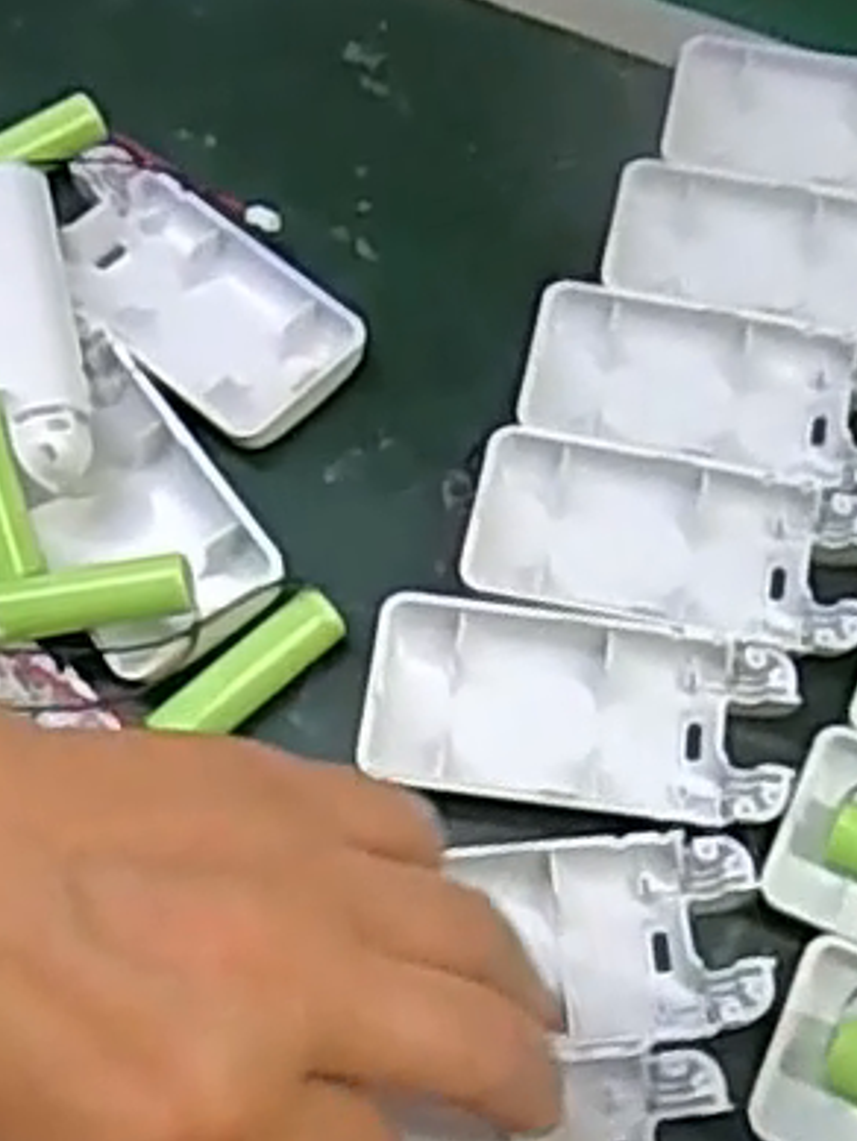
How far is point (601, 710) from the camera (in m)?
0.366
